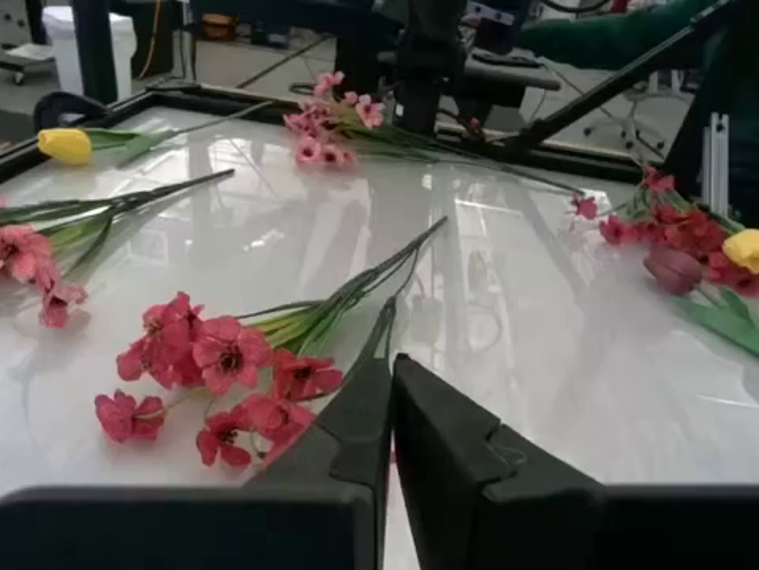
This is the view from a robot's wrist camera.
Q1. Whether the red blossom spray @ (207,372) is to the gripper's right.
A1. no

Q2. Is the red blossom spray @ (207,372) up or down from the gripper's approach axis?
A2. down

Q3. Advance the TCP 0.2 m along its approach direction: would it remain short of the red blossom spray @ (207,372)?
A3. no

